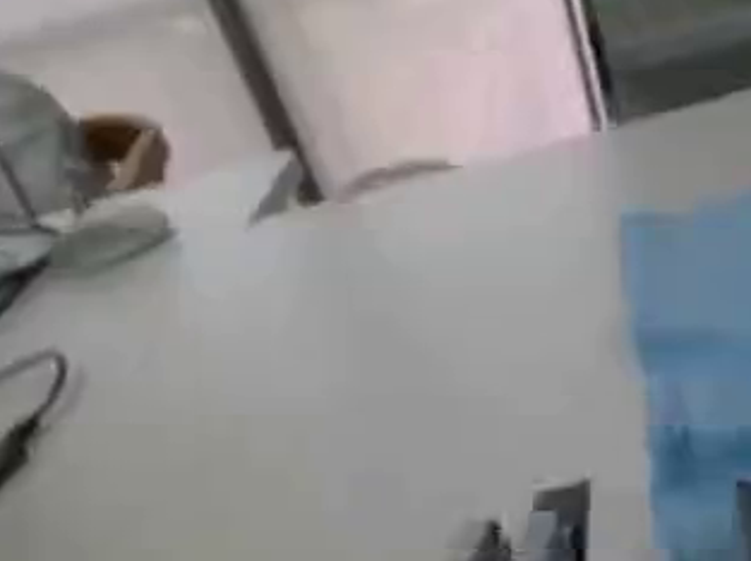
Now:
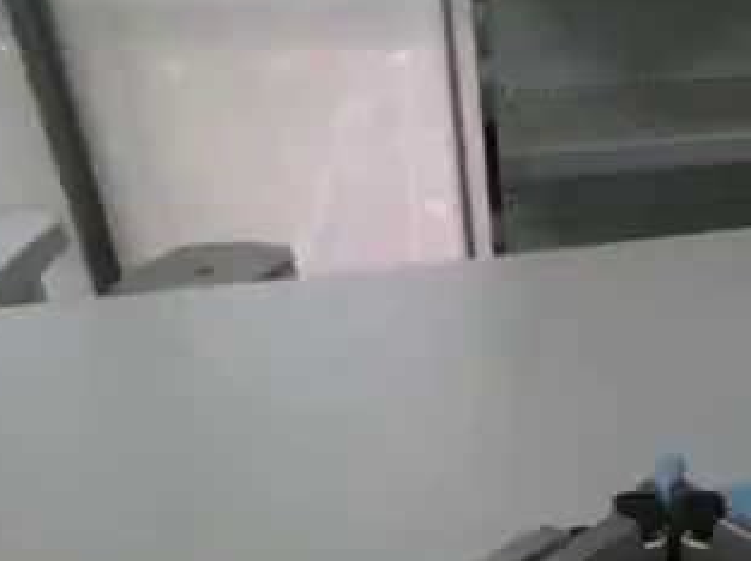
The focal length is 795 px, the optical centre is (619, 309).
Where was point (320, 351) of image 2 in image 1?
[476, 210]
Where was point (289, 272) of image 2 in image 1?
[451, 168]
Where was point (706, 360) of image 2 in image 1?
[731, 181]
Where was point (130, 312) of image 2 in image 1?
[355, 204]
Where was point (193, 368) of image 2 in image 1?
[400, 230]
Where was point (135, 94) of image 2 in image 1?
[308, 45]
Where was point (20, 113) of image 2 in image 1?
[226, 77]
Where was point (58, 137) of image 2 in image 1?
[257, 92]
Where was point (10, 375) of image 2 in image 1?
[296, 249]
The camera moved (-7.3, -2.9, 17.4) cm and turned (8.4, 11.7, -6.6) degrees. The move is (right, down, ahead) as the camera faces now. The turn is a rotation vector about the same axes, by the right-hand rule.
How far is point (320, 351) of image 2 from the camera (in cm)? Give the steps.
Match in image 1: (476, 210)
Lens distortion: small
Corrected for the turn = (476, 210) rotated by (-8.4, -11.7, 6.6) degrees = (308, 299)
Shift in y = 299 - 351 = -52 px
Pixels from centre = 299 - 309 = -10 px
Depth = (focal length · move down - pixels from centre · move ahead) / shift = (795 · (-2.9) - (-10) · 17.4) / (-52) = (-2305.5 - (-174)) / (-52) = -2131.5 / (-52) = 41.0 cm
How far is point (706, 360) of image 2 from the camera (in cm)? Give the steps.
Match in image 1: (731, 181)
Lens distortion: small
Corrected for the turn = (731, 181) rotated by (-8.4, -11.7, 6.6) degrees = (575, 304)
Shift in x = 575 - 706 = -131 px
Pixels from centre = 575 - 619 = -44 px
Depth = (focal length · move right - pixels from centre · move ahead) / shift = (795 · (-7.3) - (-44) · 17.4) / (-131) = (-5803.5 - (-765.6)) / (-131) = -5037.9 / (-131) = 38.5 cm
